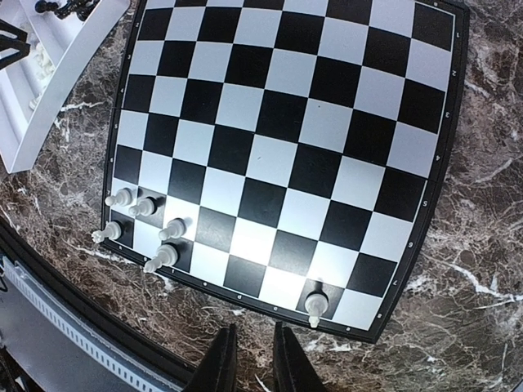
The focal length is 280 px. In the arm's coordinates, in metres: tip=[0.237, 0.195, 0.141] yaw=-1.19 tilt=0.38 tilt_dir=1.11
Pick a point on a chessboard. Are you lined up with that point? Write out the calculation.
Chessboard: at (286, 126)
Going straight down, the gripper lands at: (295, 242)
Error right in the picture ≈ -0.007 m
Error up in the picture ≈ 0.082 m
Picture right, in the arm's axes = (cos(yaw), sin(yaw)) = (cos(-1.19), sin(-1.19)) = (0.372, -0.928)
Picture up, in the arm's axes = (-sin(yaw), cos(yaw)) = (0.928, 0.372)
Move = error right × picture right + error up × picture up = -0.007 × (0.372, -0.928) + 0.082 × (0.928, 0.372) = (0.073, 0.037) m
Goal = tip + move = (0.237, 0.195) + (0.073, 0.037) = (0.310, 0.232) m
Distance to move = √(0.073² + 0.037²) = 0.082 m
Lined up (within 0.02 m)? 0.082 ≥ 0.02, so no
